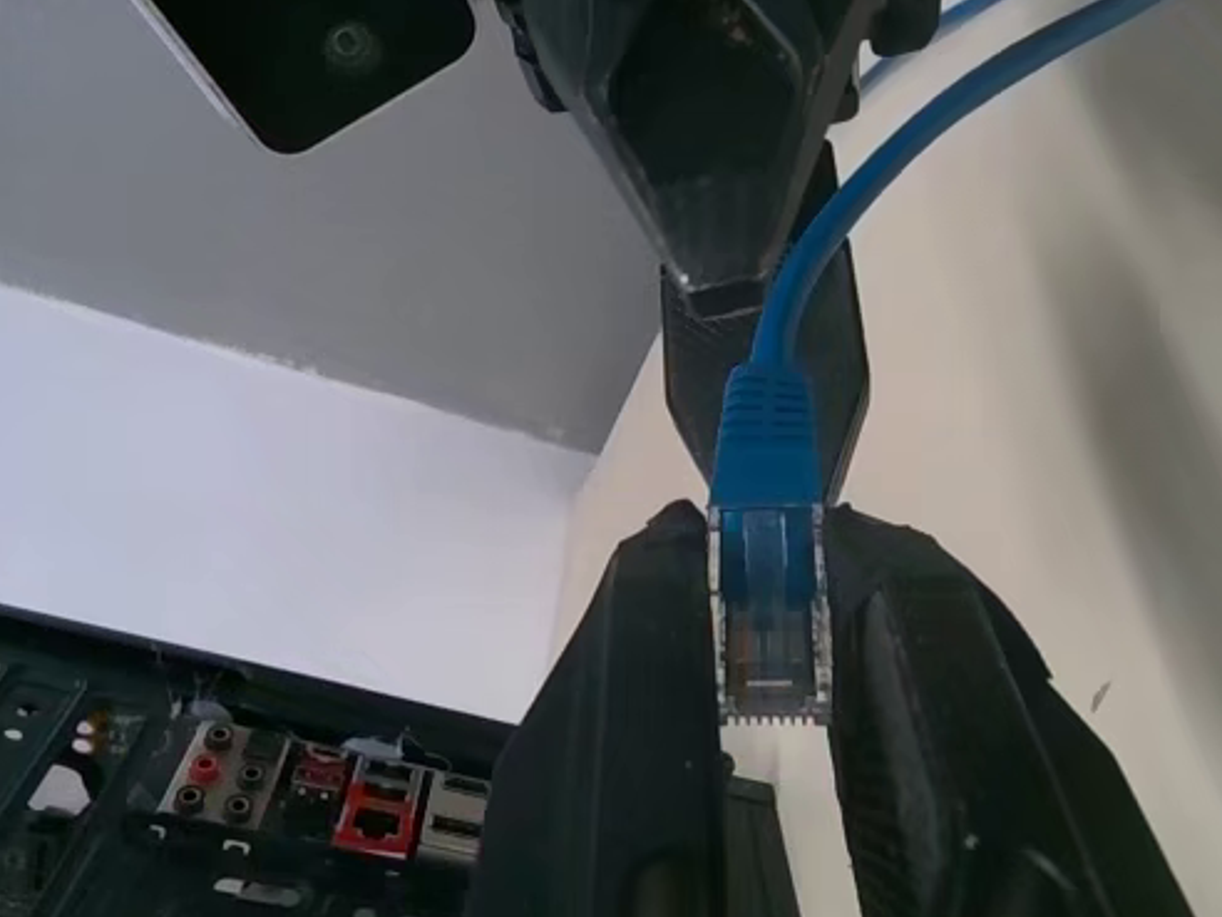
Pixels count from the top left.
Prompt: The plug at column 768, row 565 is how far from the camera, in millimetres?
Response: 91 millimetres

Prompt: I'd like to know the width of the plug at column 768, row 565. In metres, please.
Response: 0.010 metres

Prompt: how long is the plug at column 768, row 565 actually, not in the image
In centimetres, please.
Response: 3.6 centimetres

